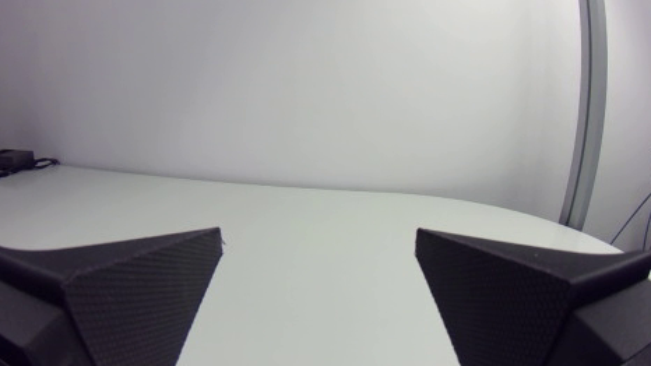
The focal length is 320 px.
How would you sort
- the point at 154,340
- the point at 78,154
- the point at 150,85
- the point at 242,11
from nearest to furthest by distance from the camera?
the point at 154,340 < the point at 242,11 < the point at 150,85 < the point at 78,154

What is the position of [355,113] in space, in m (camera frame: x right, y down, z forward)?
(0.073, -0.166, 0.755)

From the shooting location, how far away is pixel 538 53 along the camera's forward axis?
0.673 m

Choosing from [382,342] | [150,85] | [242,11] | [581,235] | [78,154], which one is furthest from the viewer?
[78,154]

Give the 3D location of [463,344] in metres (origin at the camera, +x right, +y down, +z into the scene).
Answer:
(0.041, 0.050, 0.081)

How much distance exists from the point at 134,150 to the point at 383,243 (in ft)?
2.437

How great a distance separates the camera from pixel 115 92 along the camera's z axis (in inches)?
30.02

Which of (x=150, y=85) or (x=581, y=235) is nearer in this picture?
(x=581, y=235)

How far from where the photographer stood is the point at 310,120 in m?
0.765

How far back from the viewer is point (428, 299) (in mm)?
371

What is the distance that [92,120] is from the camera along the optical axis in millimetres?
792

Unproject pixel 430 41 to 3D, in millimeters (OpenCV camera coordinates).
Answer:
(259, -340, 690)

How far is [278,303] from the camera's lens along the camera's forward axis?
36.0 cm

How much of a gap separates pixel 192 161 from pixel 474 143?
2.471 feet

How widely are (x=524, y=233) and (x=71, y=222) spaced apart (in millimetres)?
893

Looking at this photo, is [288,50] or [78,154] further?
[78,154]

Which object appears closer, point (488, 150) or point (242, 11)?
point (242, 11)

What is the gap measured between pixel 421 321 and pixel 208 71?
28.51 inches

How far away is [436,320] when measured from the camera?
1.082ft

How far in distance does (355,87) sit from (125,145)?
2.256 ft

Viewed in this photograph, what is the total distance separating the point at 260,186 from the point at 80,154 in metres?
0.664

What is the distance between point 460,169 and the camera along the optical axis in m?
0.784

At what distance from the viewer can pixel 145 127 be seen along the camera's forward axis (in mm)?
791
